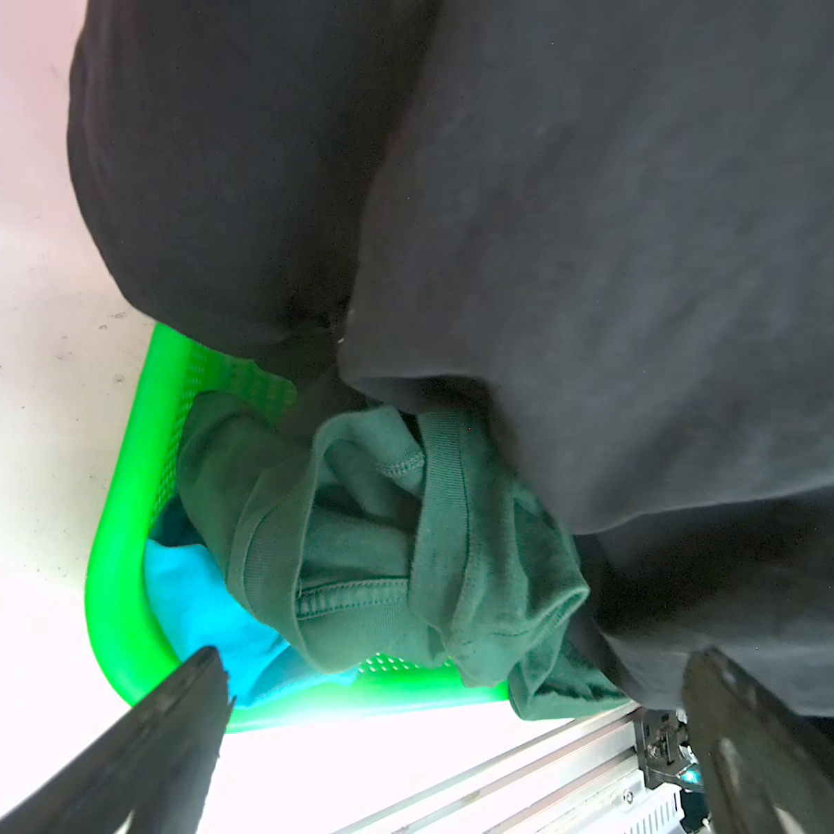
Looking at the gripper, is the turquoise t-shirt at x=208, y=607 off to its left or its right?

left

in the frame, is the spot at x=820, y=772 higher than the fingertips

no

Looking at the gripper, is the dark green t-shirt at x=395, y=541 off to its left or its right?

left

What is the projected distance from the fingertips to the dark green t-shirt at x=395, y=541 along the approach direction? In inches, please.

3 inches

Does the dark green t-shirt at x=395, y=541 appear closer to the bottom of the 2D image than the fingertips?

no

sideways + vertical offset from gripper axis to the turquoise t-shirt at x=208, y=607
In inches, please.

left: 4 inches / down: 3 inches

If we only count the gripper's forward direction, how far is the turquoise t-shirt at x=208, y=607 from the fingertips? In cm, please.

9 centimeters

